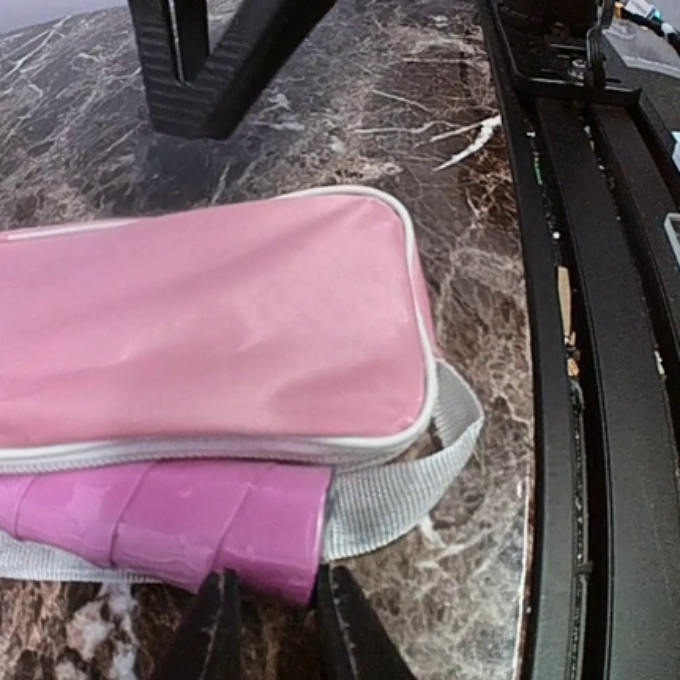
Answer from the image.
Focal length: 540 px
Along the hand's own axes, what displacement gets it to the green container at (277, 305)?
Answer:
no green container visible
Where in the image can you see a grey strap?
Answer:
(406, 491)
